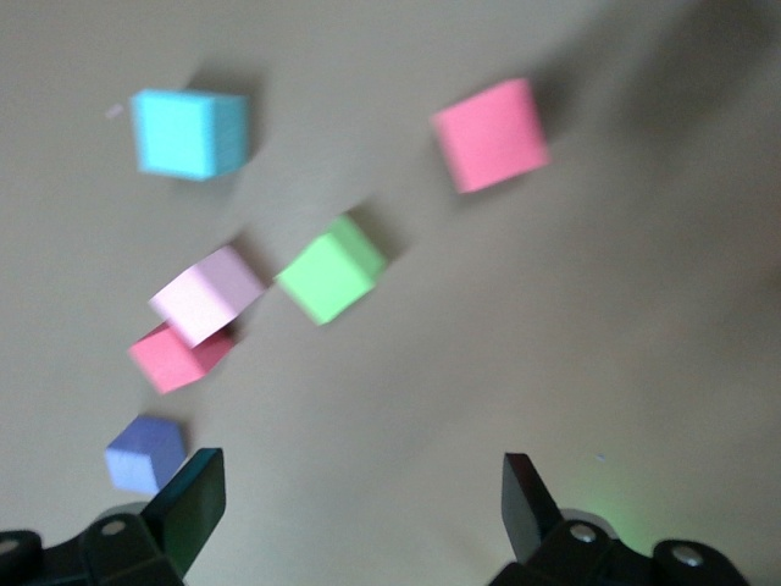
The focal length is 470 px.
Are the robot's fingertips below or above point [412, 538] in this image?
above
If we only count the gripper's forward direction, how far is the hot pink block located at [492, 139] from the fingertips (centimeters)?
18.0 cm
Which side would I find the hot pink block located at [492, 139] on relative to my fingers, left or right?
right
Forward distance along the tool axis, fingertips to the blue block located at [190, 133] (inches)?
8.5 in
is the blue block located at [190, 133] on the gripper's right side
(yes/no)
no
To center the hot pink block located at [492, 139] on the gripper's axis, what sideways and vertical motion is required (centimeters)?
right 7.9 cm and up 15.8 cm
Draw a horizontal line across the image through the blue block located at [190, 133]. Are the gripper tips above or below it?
below
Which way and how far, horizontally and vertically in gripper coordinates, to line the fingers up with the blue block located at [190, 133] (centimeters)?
left 14.7 cm and up 17.1 cm
